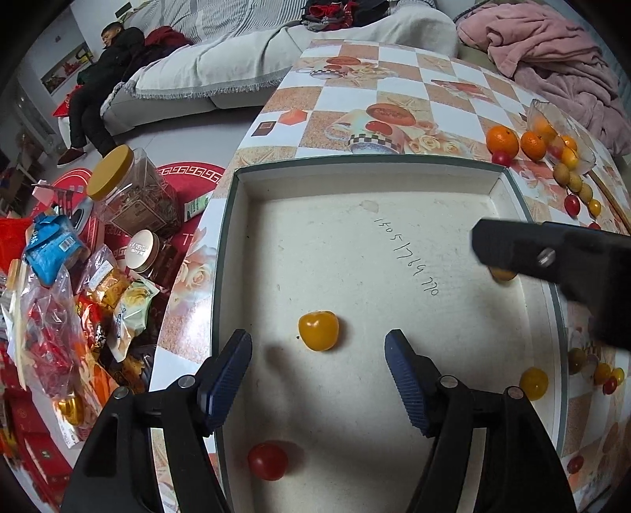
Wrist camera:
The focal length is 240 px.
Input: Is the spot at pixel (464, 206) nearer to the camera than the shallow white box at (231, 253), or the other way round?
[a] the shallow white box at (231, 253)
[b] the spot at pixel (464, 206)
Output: a
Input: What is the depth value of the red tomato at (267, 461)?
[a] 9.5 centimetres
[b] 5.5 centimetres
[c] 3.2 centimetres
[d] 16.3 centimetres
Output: a
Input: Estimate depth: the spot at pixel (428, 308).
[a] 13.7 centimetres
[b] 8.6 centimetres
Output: a
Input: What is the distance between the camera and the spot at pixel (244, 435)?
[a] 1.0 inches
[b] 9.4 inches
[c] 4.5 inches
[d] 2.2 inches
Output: c
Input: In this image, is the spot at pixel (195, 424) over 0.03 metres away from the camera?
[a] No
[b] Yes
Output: b
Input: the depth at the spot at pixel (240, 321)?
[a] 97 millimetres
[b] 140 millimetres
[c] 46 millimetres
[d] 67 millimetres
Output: b
